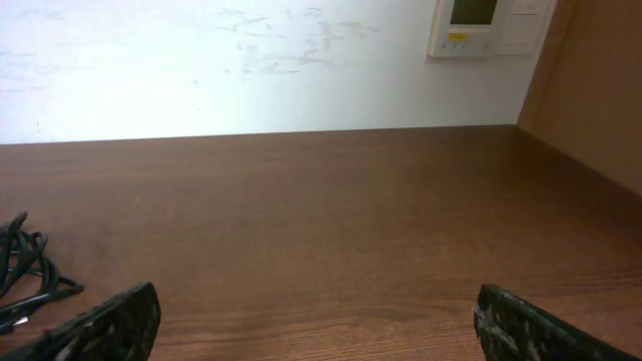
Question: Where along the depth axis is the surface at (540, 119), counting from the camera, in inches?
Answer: 26.6 in

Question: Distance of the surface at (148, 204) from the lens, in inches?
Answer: 16.6 in

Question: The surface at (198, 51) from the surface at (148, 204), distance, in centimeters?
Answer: 27.1 cm

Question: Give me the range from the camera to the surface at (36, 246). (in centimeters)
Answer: 33.5 cm

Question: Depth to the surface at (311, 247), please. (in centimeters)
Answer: 36.4 cm

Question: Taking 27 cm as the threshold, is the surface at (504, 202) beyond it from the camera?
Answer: yep

